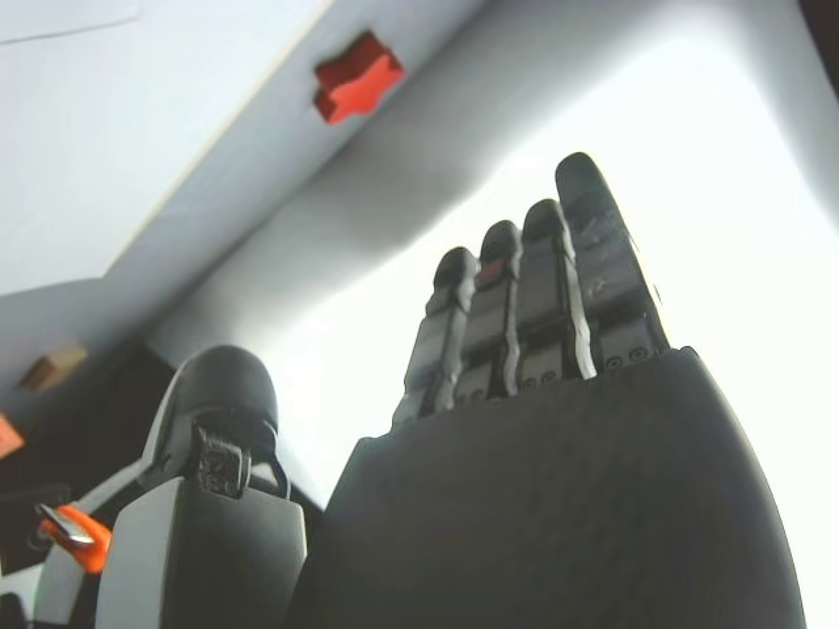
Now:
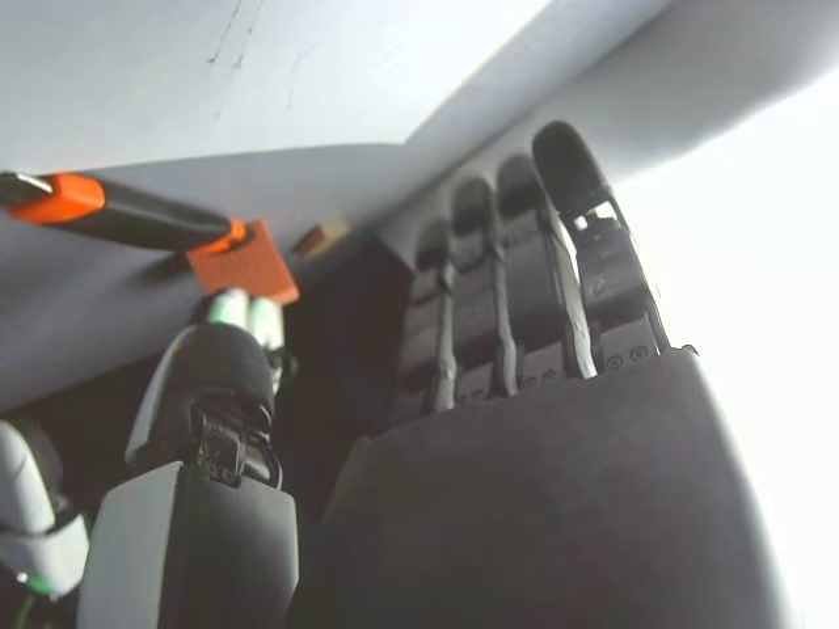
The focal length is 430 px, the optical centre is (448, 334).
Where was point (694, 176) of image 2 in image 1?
[414, 266]
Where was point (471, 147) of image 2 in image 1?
[216, 254]
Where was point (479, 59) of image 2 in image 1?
[160, 200]
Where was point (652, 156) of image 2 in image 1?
[379, 252]
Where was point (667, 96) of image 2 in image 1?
[377, 204]
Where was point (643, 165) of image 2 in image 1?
[374, 260]
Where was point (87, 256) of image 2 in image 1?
out of view
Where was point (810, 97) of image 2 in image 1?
[476, 201]
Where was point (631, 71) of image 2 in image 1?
[344, 184]
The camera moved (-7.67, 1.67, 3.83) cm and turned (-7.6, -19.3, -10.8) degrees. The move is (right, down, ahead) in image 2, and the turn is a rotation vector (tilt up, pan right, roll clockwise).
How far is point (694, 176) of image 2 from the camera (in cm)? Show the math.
Match in image 1: (414, 266)
Lens distortion: small
With the camera's turn undone = (414, 266) rotated by (7.6, 19.3, 10.8) degrees = (582, 211)
Parallax in x = 582 − 694 = -112 px
Pixels from centre = 582 − 448 = 134 px
Depth = (focal length × move right − pixels from centre × move ahead) ÷ parallax = (430 × (-7.67) − 134 × 3.83) ÷ (-112) = (-3298.1 − 513.22) ÷ (-112) = -3811.32 ÷ (-112) = 34.0 cm
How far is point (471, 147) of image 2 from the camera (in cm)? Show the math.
Match in image 1: (216, 254)
Lens distortion: small
With the camera's turn undone = (216, 254) rotated by (7.6, 19.3, 10.8) degrees = (396, 178)
Parallax in x = 396 − 471 = -75 px
Pixels from centre = 396 − 448 = -52 px
Depth = (focal length × move right − pixels from centre × move ahead) ÷ parallax = (430 × (-7.67) − (-52) × 3.83) ÷ (-75) = (-3298.1 − (-199.16)) ÷ (-75) = -3098.94 ÷ (-75) = 41.3 cm
